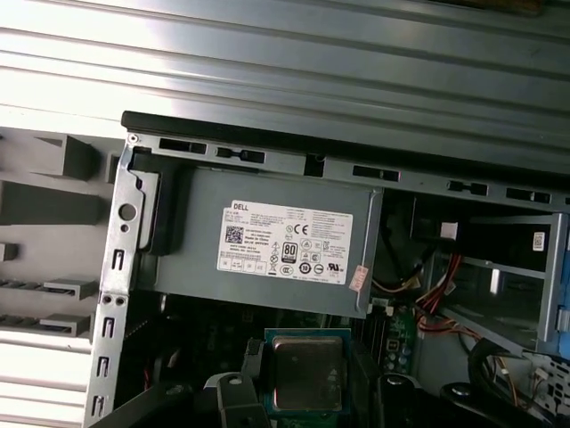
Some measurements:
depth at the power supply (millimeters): 211
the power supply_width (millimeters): 78
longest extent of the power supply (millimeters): 124
